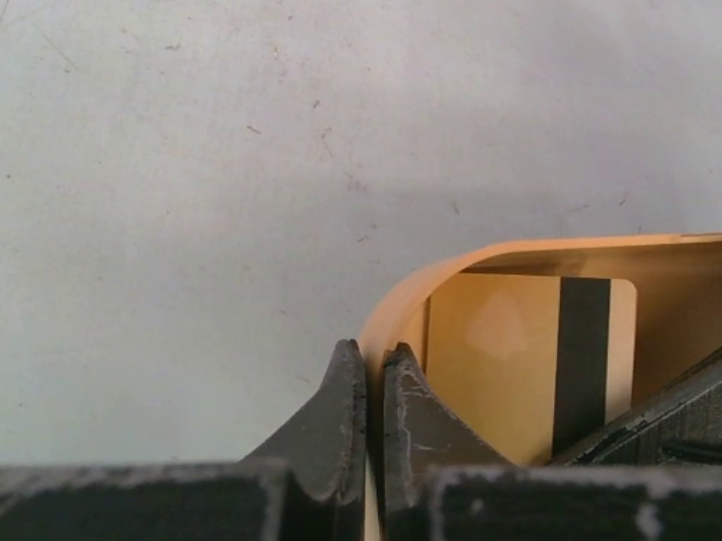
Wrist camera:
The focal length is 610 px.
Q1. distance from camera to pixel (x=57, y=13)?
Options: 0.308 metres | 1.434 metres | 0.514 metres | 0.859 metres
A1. 0.308 metres

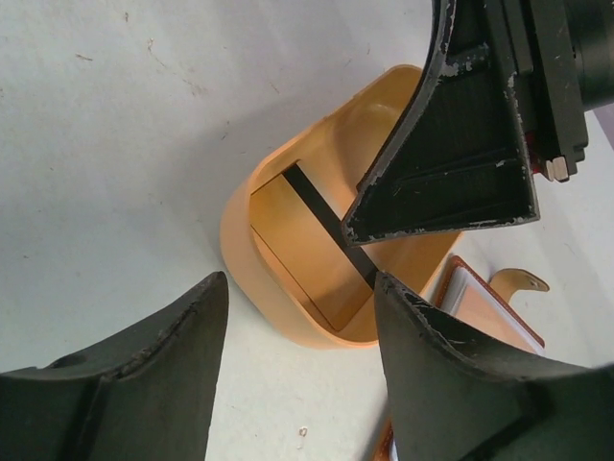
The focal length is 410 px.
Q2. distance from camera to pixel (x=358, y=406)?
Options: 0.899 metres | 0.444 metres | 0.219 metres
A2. 0.219 metres

